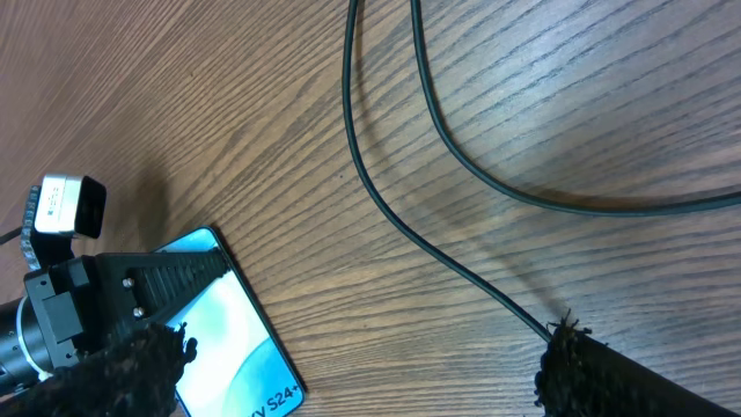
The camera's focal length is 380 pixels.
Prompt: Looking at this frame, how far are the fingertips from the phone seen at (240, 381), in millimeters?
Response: 258

